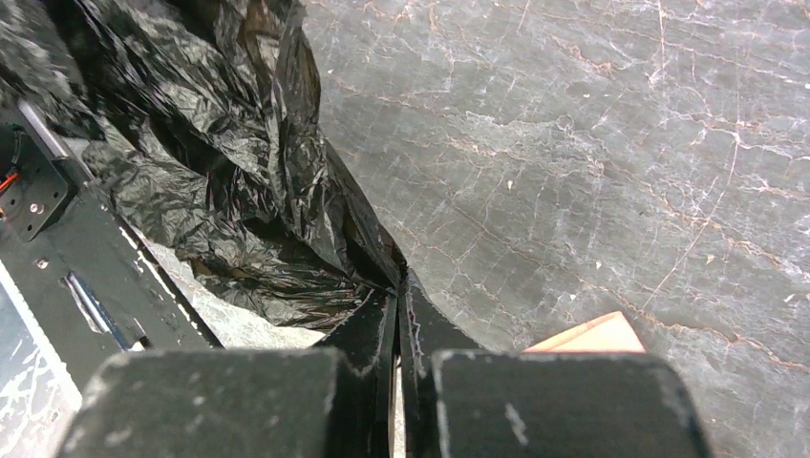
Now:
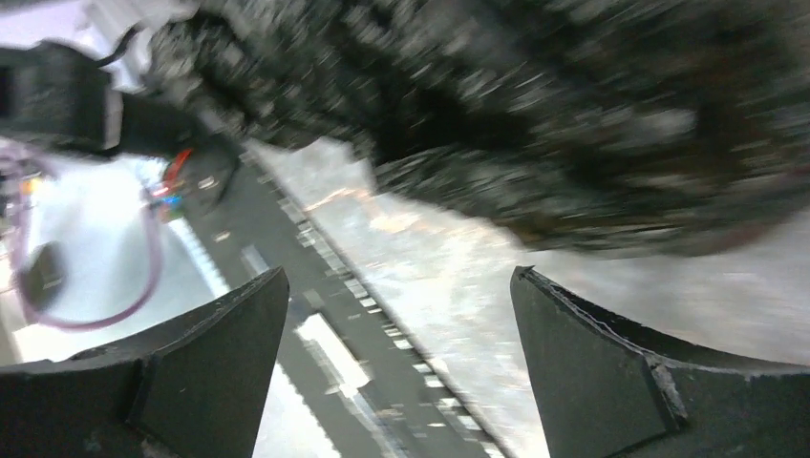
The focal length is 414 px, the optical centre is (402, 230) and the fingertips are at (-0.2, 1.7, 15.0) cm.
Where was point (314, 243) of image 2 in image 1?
[147, 270]
